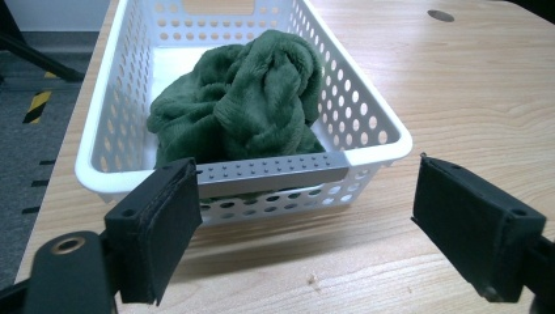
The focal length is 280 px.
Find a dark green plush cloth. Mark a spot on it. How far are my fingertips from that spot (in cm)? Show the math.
Where the fingertips would meet: pixel (303, 173), depth ~ 11.2 cm
Dark green plush cloth: pixel (233, 113), depth ~ 15.3 cm
Ahead = object depth - fingertip depth = 15.3 - 11.2 = 4.1 cm
Right of the fingertips ~ -3.4 cm
Down from the fingertips ~ -3.0 cm
Total distance = sqrt(ahead**2 + right**2 + down**2) = sqrt(4.1**2 + (-3.4)**2 + (-3.0)**2) = 6.1 cm
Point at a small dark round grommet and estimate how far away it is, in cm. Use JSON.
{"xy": [437, 15], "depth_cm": 51.8}
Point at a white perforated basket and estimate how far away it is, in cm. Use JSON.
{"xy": [160, 37], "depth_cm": 31.8}
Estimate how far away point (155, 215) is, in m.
0.068
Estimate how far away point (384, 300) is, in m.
0.174
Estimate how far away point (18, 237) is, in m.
0.747
